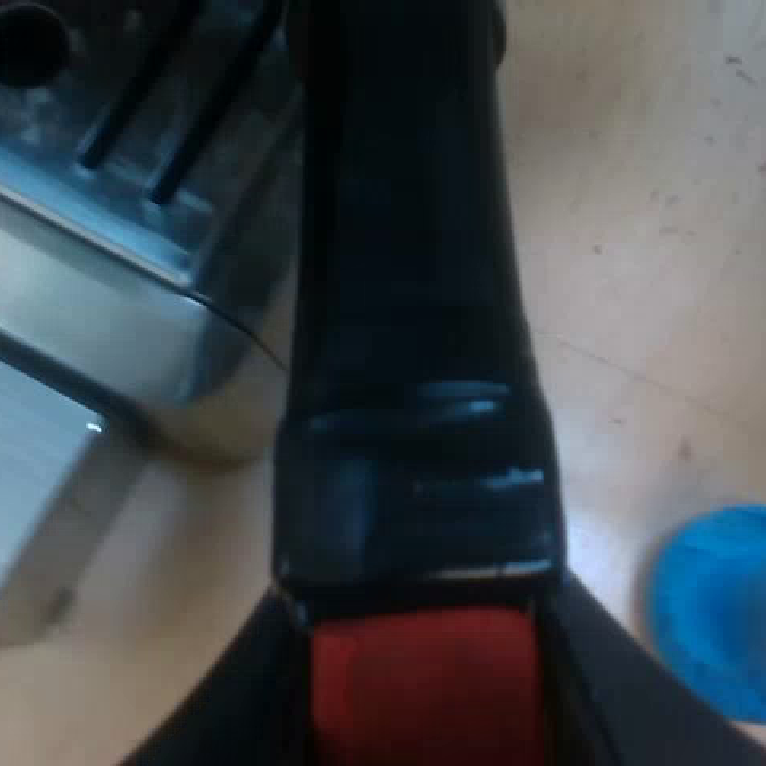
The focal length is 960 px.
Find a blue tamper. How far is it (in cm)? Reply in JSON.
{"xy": [757, 615], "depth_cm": 19.9}
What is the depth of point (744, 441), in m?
0.25
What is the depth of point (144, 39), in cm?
20.0
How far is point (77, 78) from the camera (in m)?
0.20
